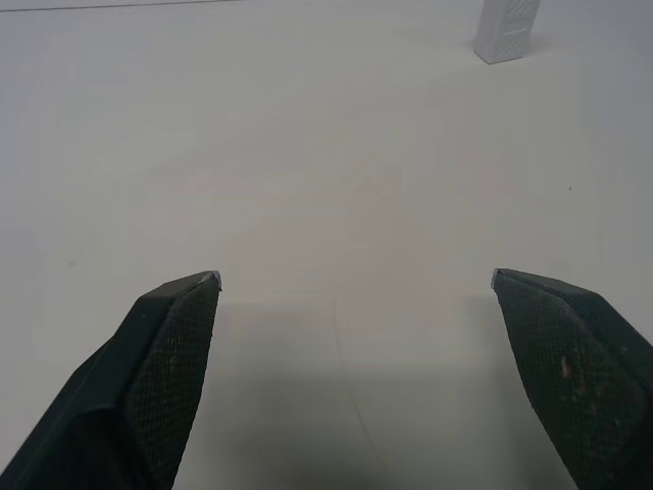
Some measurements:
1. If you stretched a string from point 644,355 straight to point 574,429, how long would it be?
About 0.018 metres.
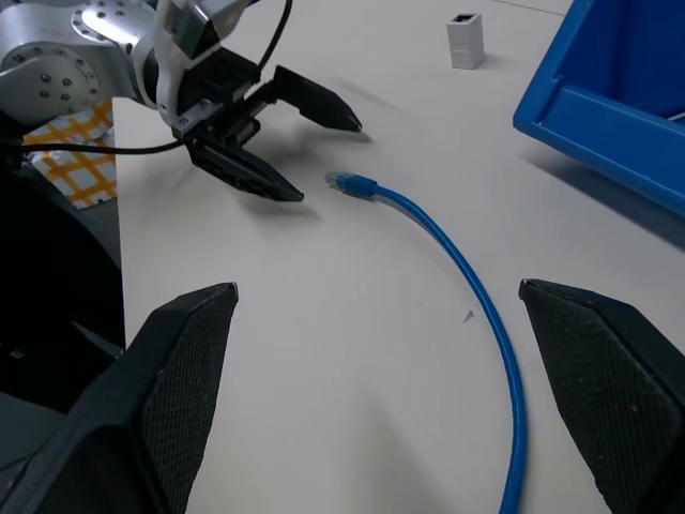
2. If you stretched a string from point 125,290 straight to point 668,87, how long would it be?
About 0.344 metres.
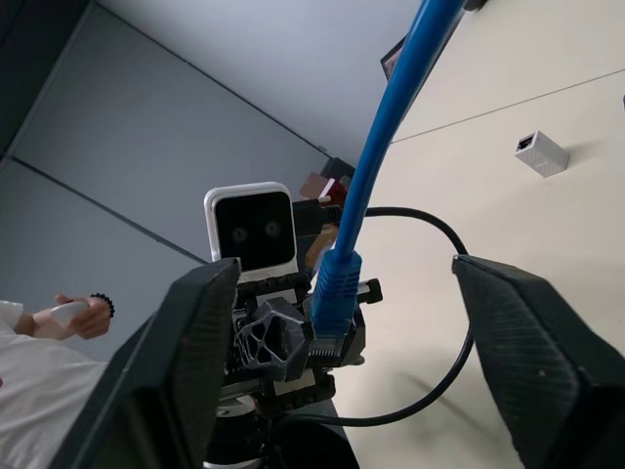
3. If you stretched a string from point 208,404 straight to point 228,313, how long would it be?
About 0.022 metres.
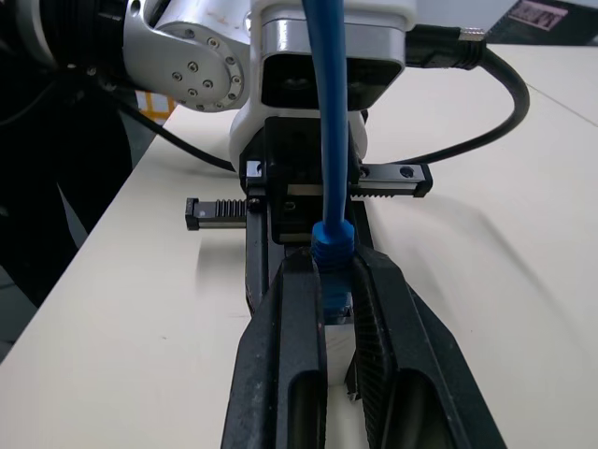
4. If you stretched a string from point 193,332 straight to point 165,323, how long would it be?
About 0.014 metres.
